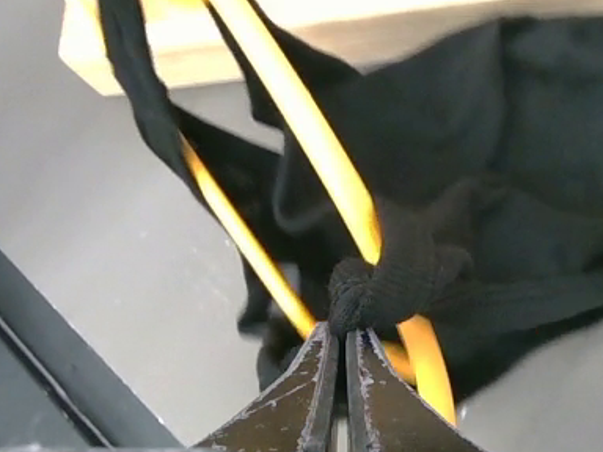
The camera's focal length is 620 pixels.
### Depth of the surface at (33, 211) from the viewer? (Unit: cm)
roughly 46.3cm

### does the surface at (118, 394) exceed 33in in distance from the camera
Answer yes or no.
no

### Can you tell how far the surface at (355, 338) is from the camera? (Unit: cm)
roughly 12.8cm

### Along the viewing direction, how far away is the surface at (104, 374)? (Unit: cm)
roughly 40.7cm

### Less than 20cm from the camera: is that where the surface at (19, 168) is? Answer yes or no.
no

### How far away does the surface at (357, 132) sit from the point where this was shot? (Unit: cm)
roughly 29.8cm

